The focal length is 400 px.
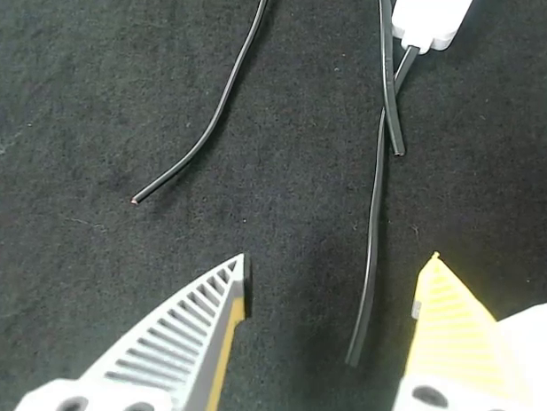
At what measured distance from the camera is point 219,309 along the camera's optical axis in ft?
0.325

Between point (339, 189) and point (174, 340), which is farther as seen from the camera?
point (339, 189)

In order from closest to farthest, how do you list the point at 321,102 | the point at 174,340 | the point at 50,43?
1. the point at 174,340
2. the point at 321,102
3. the point at 50,43

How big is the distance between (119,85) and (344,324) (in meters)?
0.148

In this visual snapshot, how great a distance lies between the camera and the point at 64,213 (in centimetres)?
17.6

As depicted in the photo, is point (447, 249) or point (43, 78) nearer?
point (447, 249)

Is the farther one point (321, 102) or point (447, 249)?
point (321, 102)

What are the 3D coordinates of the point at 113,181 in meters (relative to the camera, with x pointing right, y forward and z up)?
(-0.071, 0.178, 0.011)

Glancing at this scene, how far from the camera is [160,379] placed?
0.079 metres

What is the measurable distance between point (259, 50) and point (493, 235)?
5.10 inches

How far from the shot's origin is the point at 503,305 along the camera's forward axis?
0.152 meters

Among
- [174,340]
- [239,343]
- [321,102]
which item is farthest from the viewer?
[321,102]

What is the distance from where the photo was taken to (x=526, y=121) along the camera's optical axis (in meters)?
0.171

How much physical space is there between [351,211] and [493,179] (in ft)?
0.191

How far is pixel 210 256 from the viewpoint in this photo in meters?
0.165

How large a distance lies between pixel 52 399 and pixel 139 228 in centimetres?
10.5

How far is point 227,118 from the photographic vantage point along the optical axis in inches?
7.17

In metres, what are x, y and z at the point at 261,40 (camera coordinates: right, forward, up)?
(-0.006, 0.192, 0.079)

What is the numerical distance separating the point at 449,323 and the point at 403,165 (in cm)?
8.4

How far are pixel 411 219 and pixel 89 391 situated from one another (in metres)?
0.130

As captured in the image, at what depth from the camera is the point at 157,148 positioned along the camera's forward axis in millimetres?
181

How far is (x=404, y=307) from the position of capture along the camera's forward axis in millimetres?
154

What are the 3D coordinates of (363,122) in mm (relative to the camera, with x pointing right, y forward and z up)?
(39, 176, 36)
